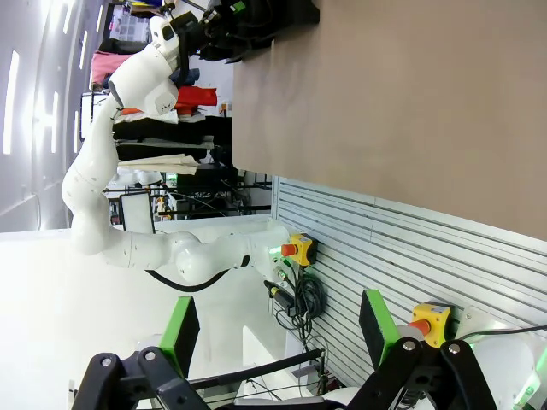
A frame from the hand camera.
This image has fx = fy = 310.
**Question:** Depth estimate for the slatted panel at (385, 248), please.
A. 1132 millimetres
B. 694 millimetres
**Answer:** B.

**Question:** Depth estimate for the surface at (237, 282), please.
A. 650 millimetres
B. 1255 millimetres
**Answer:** B.

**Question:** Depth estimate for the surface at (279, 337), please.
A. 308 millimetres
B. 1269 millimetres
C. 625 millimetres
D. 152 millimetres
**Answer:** B.

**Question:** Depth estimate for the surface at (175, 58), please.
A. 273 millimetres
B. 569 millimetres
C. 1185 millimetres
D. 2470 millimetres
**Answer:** B.

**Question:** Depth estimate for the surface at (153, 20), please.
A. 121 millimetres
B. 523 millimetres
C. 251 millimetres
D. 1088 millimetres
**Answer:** B.

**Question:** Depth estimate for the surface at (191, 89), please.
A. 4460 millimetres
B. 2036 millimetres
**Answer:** B.

